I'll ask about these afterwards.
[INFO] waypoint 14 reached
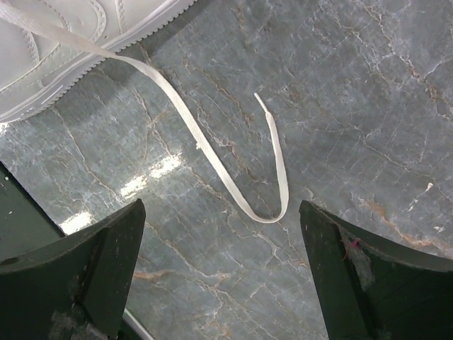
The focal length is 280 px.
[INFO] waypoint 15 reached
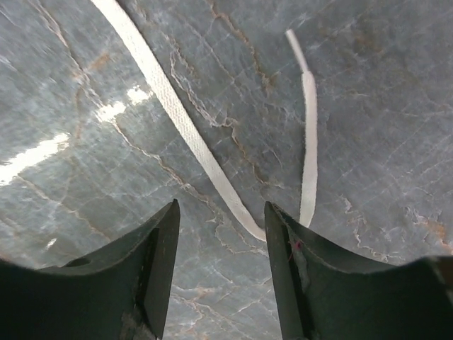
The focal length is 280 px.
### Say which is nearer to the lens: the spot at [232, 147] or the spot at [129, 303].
spot at [129, 303]

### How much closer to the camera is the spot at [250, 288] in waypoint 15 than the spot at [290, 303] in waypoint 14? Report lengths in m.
0.084

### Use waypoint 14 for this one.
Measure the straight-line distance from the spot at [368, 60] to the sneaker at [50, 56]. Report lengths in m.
0.224

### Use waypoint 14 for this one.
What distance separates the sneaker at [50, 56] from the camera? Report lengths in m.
0.160

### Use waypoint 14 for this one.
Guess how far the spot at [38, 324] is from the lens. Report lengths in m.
0.067

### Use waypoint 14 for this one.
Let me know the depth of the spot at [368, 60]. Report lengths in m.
0.218

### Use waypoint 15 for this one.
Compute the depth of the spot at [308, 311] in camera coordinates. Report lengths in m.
0.071

